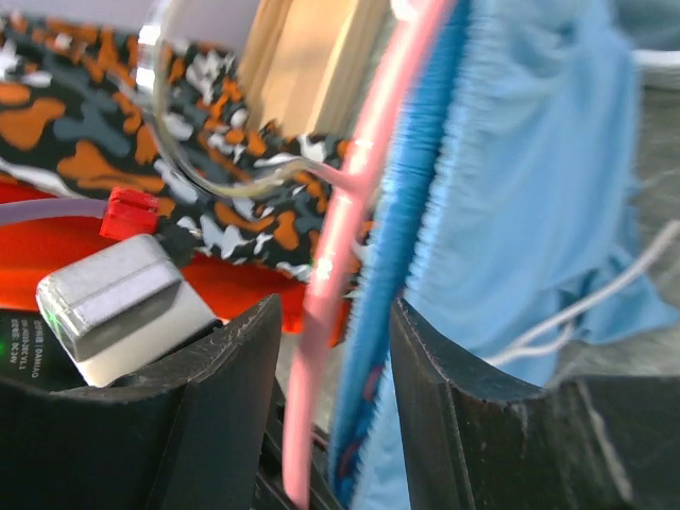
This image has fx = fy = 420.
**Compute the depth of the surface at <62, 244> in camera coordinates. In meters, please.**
The surface at <62, 244> sits about 0.309 m away.

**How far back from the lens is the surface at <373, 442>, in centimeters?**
I'd estimate 16.8 cm.

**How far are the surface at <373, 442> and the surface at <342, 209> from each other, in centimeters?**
Approximately 9.6 cm.

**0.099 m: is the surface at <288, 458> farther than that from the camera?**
Yes

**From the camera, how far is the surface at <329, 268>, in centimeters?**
Around 14.2 cm.

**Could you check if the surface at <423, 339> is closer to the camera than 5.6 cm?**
No

